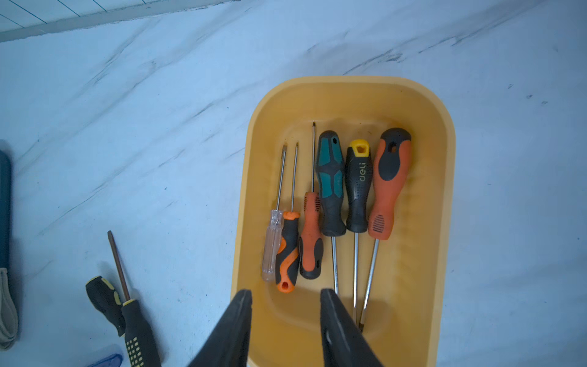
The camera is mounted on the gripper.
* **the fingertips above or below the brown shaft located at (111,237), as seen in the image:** Below
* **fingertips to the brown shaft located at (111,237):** 322 mm
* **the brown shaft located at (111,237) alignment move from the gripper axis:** Left 254 mm / down 109 mm
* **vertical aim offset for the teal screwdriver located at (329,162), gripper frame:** Up 15 mm
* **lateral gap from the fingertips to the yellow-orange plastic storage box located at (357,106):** Right 68 mm
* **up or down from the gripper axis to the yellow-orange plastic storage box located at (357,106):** Up
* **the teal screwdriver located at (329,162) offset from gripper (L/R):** Right 40 mm
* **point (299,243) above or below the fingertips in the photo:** Above
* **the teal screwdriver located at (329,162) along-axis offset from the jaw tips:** 126 mm
